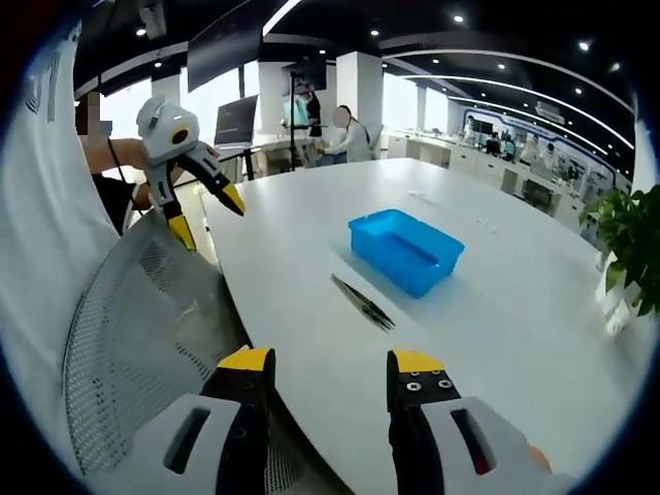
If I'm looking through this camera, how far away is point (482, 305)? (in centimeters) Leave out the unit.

26.6

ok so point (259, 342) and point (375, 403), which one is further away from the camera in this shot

point (259, 342)

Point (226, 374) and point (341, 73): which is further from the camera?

point (341, 73)

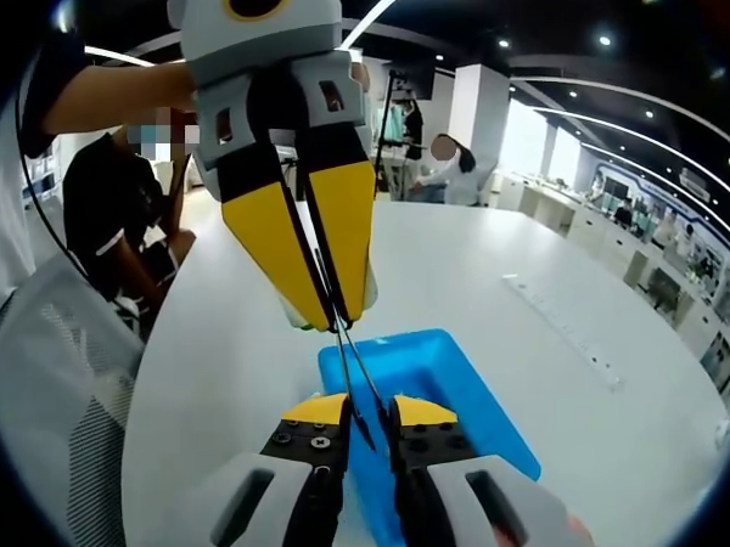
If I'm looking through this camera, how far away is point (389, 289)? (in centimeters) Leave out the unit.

37.1

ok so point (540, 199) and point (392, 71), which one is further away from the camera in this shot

point (540, 199)

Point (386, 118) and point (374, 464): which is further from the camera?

point (386, 118)

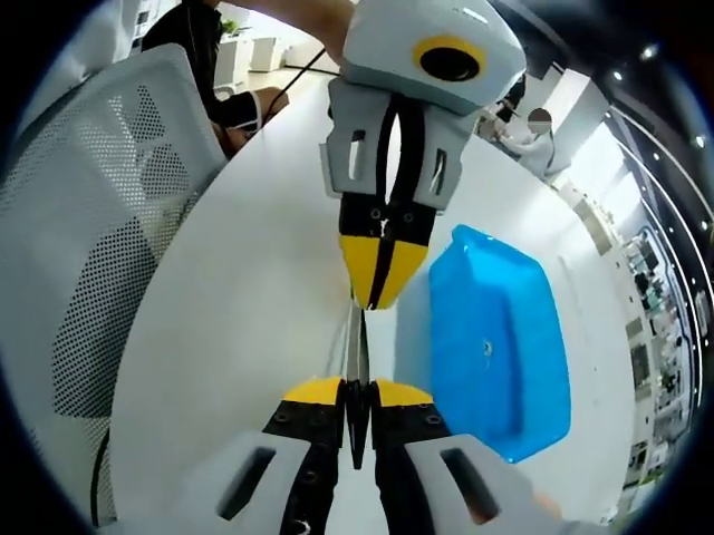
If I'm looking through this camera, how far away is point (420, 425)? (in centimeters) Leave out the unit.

6.6

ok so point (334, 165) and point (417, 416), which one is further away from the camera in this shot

point (334, 165)

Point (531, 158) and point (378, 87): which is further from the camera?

point (531, 158)

